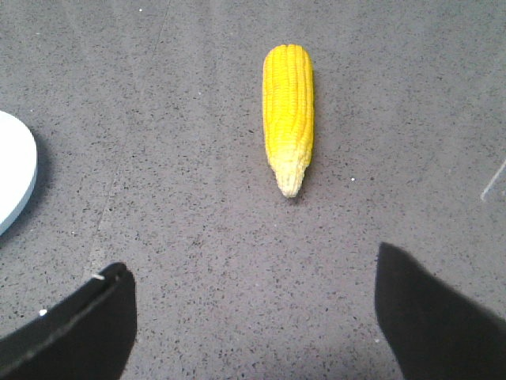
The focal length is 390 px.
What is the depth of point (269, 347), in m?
0.27
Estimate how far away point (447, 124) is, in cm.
39.8
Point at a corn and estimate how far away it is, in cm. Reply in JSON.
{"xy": [288, 111], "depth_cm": 34.6}
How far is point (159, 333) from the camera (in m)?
0.28
